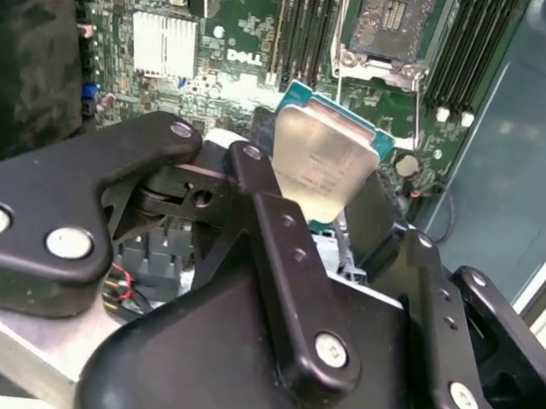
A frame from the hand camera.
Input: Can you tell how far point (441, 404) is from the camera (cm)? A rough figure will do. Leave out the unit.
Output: 6
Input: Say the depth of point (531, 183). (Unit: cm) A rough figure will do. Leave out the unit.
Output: 24
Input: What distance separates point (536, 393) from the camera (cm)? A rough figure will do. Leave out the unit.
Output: 8
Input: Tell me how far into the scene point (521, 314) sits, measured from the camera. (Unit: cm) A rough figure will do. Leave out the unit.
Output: 23
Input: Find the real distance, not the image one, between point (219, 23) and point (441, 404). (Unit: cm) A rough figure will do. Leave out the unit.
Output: 28
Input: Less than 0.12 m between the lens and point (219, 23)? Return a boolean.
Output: false
